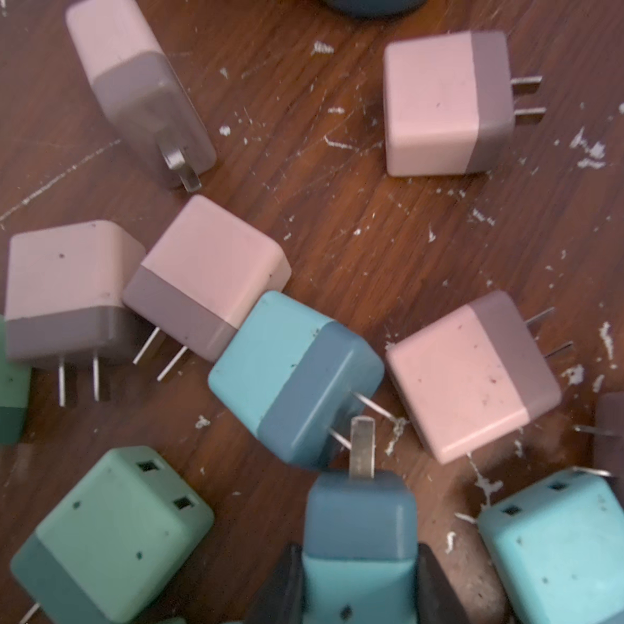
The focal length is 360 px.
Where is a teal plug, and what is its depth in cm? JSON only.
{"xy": [104, 552], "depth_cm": 11.0}
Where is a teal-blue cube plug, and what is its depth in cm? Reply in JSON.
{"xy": [293, 368], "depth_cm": 11.6}
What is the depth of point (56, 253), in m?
0.124
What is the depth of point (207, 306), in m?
0.119
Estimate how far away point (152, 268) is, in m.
0.121
